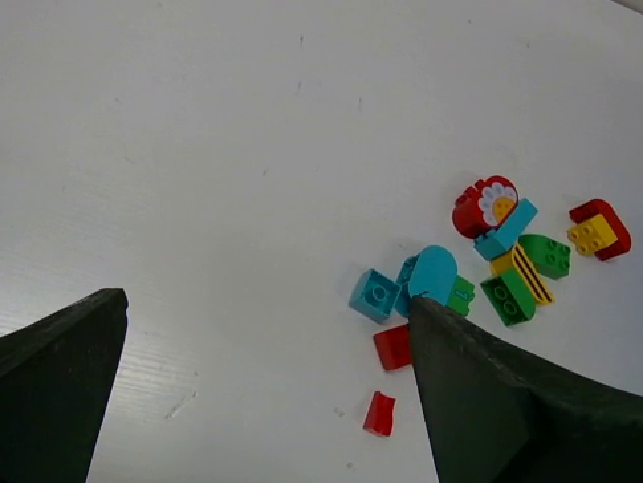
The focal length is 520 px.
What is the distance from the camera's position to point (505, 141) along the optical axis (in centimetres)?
57.8

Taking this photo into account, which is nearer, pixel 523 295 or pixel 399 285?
pixel 399 285

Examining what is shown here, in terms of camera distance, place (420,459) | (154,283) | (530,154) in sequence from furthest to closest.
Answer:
(530,154) → (420,459) → (154,283)

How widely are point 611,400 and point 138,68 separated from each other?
1.506 feet

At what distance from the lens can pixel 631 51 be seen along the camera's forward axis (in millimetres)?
718

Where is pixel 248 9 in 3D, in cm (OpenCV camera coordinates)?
(-7.3, -23.1, 51.5)

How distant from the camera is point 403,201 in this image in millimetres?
503

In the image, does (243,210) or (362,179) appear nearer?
(243,210)

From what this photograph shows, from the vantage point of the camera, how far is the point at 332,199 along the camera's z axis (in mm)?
475

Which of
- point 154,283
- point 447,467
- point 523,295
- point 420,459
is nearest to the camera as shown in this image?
point 447,467

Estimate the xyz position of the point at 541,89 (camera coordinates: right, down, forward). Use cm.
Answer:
(25.8, -17.8, 62.9)

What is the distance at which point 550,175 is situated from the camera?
0.58 metres

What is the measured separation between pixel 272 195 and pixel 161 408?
19.6 cm

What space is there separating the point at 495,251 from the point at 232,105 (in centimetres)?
27.9

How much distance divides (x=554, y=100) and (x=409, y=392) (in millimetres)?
402

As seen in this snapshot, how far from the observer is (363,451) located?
41.0 cm

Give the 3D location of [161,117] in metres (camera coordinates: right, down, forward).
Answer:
(-0.139, -0.107, 0.441)

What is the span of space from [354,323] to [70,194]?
0.25 meters

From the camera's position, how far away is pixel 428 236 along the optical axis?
50.0 centimetres

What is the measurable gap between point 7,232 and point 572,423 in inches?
15.77

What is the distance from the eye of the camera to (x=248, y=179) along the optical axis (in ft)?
1.48

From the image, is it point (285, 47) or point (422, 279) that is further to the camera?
point (285, 47)

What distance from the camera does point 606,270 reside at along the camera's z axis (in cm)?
56.8
